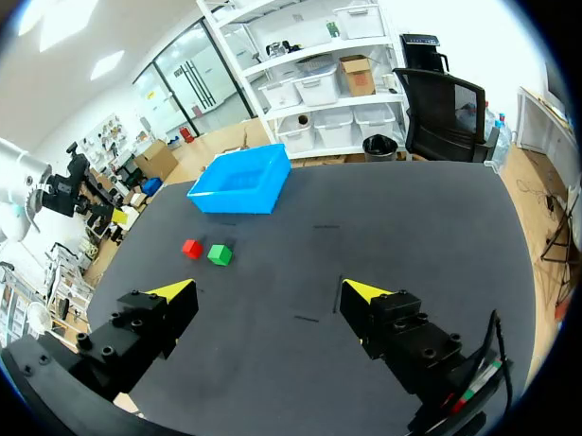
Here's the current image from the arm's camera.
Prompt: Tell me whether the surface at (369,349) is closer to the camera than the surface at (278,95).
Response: yep

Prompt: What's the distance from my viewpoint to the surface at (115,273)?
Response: 46.7 centimetres

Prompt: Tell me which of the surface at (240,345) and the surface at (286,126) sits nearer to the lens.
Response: the surface at (240,345)

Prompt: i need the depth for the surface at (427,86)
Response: 58.0 centimetres

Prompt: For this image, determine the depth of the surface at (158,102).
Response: 322.4 centimetres

